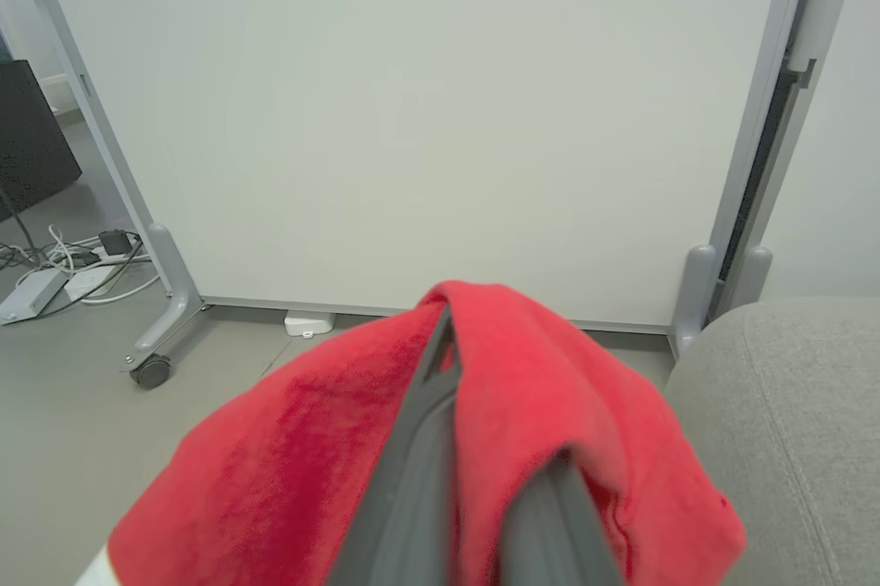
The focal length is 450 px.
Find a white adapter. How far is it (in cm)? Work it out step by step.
Location: (32, 295)
Edges: (5, 324), (56, 270)
Span in pixels = √((56 - 5)² + (324 - 270)²) = 74 px
Physical span ≈ 17.9 cm
Depth = focal length × physical span / span in pixels = 450 × 17.9 / 74 = 108.9 cm
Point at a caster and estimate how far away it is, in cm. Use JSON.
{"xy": [152, 374], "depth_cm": 81.2}
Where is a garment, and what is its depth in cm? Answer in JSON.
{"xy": [226, 538], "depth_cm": 9.5}
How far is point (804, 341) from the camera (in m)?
0.353
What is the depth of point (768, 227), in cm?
65.7
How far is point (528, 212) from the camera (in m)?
0.701
